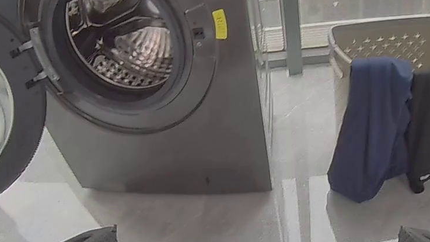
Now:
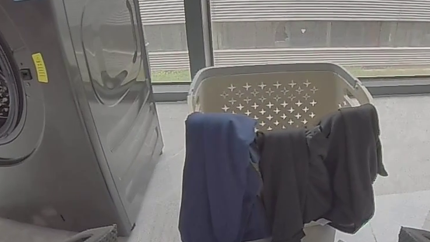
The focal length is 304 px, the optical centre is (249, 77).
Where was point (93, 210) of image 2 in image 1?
[241, 168]
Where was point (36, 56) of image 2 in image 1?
[217, 13]
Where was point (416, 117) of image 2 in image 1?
out of view
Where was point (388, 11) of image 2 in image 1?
out of view
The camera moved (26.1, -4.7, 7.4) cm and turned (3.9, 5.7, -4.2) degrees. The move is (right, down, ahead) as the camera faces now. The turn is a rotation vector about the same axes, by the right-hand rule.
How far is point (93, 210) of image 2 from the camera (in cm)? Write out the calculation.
Same point in image 1: (241, 168)
Lens distortion: too large to triangulate
Estimated depth ≈ 62.6 cm
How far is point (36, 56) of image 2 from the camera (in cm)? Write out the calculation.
Same point in image 1: (217, 13)
Lens distortion: too large to triangulate
Estimated depth ≈ 45.3 cm
